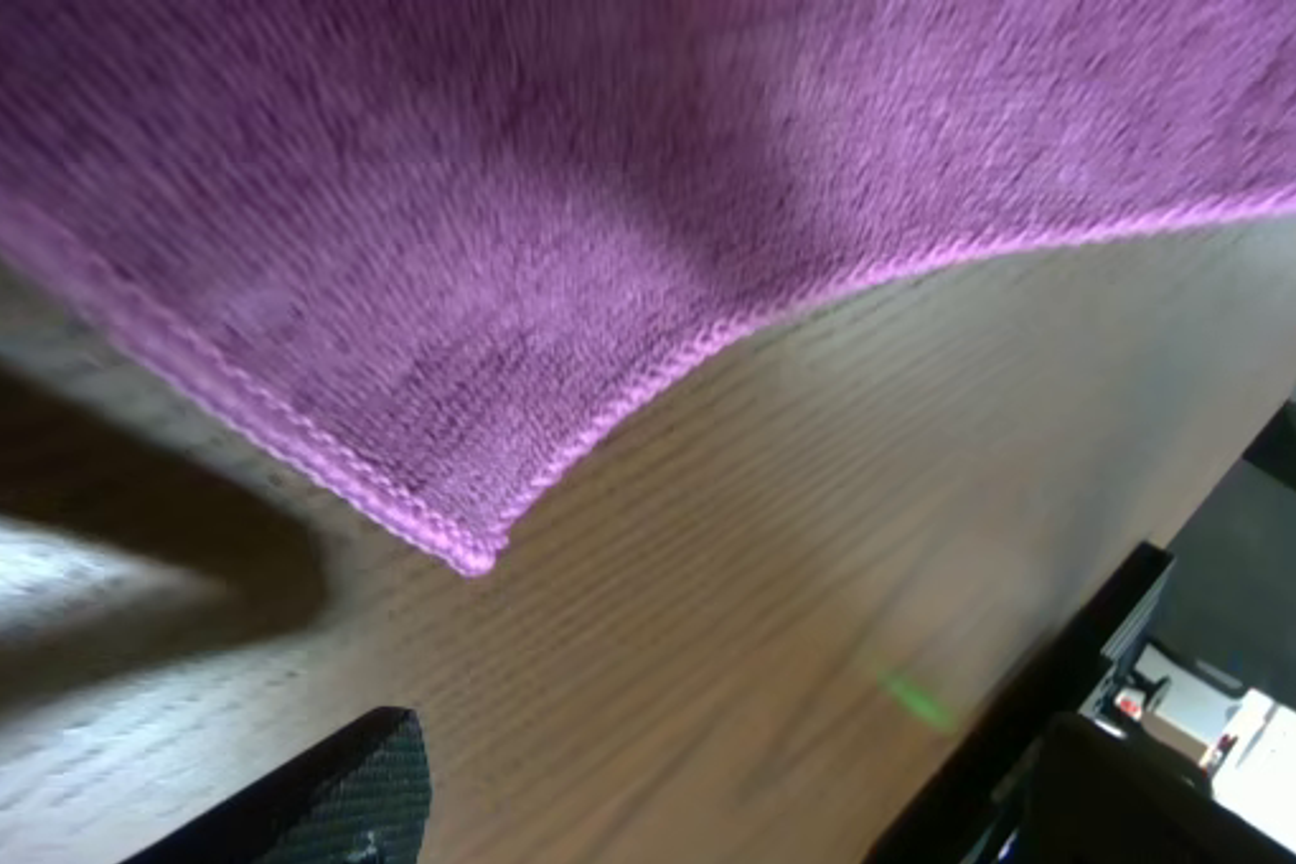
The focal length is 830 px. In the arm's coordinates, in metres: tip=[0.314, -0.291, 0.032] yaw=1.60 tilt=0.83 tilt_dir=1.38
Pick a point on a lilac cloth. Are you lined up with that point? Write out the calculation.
Lilac cloth: at (423, 217)
Going straight down, the gripper lands at: (501, 576)
Error right in the picture ~ -0.004 m
Error up in the picture ~ 0.054 m
Picture right, in the arm's axes = (cos(yaw), sin(yaw)) = (cos(1.60), sin(1.60)) = (-0.029, 1.000)
Picture up, in the arm's axes = (-sin(yaw), cos(yaw)) = (-1.000, -0.029)
Move = error right * picture right + error up * picture up = -0.004 * (-0.029, 1.000) + 0.054 * (-1.000, -0.029) = (-0.054, -0.006) m
Goal = tip + move = (0.314, -0.291) + (-0.054, -0.006) = (0.260, -0.297) m
Distance to move = sqrt((-0.054)**2 + (-0.006)**2) = 0.054 m
Lined up (within 0.02 m)? 0.054 >= 0.02, so no
